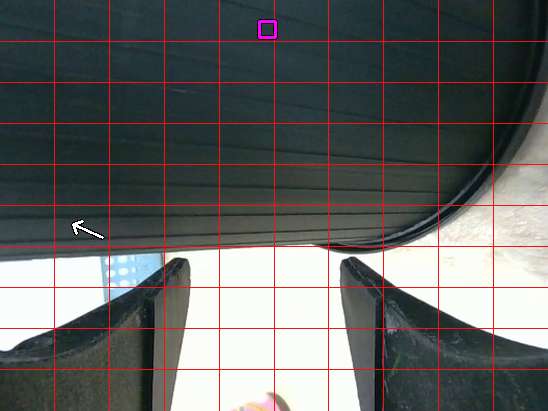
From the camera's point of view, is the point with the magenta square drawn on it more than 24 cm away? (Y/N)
N
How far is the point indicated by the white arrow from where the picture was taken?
From the viewpoint of this photo, the point indicated by the white arrow is 11.1 cm away.
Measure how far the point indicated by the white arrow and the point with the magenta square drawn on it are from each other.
Straight-line distance, the point indicated by the white arrow to the point with the magenta square drawn on it: 7.5 cm.
